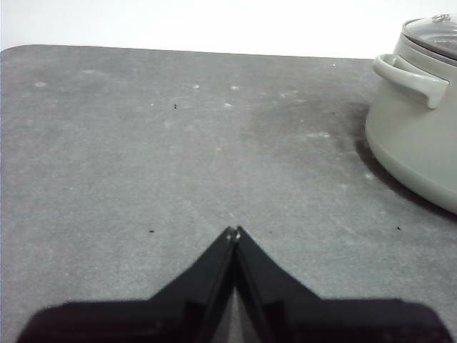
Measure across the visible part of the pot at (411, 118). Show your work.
True size ≈ 17.9 cm
Edges: (411, 21), (411, 189)
Apparent size = 189 − 21 = 168 px
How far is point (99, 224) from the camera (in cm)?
27.8
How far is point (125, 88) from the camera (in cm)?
51.7
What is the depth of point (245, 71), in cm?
62.4
